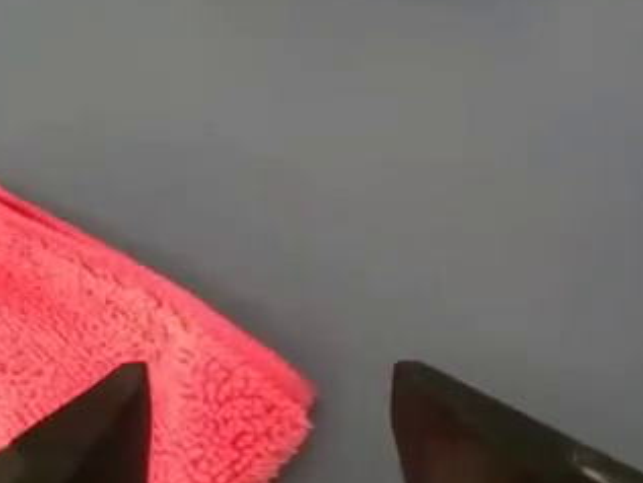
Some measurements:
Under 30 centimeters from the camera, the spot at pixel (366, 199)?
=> Yep.
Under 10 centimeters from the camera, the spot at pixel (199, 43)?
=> Nope.
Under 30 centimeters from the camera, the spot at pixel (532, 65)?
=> Yep.
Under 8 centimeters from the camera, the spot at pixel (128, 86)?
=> Nope.
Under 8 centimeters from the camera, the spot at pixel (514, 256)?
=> Nope.
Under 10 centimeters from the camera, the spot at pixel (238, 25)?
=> Nope.
